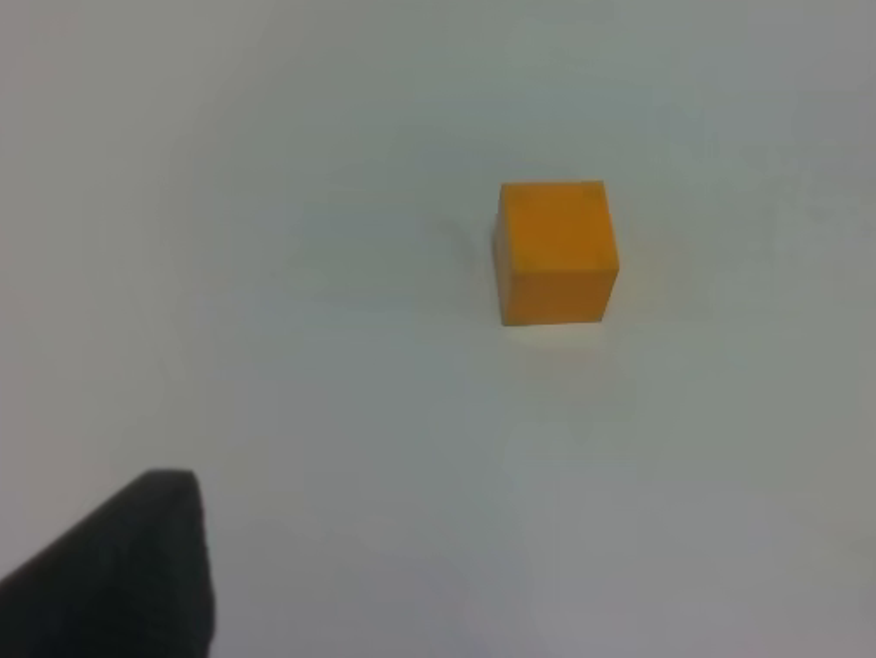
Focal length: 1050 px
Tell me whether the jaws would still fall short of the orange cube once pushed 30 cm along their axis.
no
